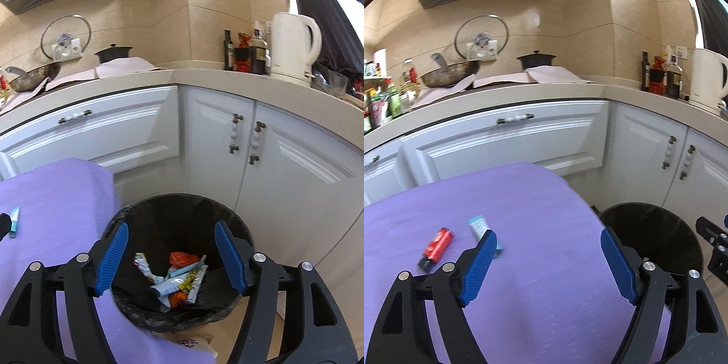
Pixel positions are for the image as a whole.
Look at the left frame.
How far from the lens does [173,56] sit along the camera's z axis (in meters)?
0.76

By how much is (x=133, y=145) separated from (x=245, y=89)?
457 millimetres

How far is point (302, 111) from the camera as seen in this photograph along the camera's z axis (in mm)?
243

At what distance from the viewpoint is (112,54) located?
2.014 ft

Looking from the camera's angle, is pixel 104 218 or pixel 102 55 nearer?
pixel 104 218

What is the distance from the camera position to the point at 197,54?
2.120ft

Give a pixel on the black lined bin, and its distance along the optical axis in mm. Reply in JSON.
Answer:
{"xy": [179, 213], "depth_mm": 383}

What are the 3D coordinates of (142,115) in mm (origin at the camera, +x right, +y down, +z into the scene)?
(-143, -245, 593)

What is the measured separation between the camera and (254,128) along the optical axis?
0.40m

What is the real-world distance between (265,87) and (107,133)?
0.52 meters

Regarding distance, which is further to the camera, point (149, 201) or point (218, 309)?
point (149, 201)

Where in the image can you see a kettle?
(294,42)

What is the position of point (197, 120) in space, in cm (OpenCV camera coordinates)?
(5.8, -22.9, 61.8)

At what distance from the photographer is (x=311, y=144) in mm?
272

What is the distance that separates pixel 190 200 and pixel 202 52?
0.72 m

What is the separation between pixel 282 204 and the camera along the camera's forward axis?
1.280 feet

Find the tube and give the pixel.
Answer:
[14,216]

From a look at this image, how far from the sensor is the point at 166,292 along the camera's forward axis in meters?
0.30

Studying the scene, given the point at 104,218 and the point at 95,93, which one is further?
the point at 95,93

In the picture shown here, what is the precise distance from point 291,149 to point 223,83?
243 mm
